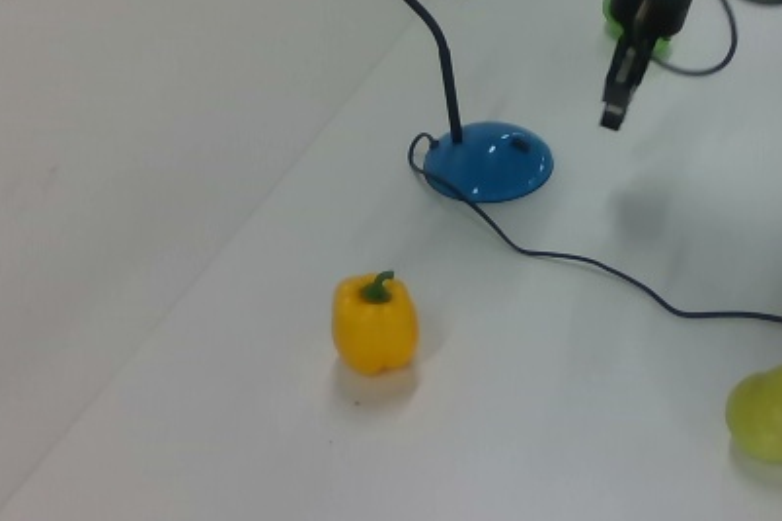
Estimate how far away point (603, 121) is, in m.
1.19
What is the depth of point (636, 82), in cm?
115.3
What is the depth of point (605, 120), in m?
1.19
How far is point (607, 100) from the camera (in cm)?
115.5
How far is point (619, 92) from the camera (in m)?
1.13
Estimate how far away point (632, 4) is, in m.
1.09
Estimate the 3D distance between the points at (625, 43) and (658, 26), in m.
0.04
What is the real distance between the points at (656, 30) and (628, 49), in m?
0.03
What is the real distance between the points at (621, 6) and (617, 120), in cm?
13.1
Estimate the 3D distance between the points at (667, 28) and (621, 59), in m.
0.05
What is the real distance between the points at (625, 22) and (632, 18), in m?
0.01
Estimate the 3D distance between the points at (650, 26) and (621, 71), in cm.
5.0
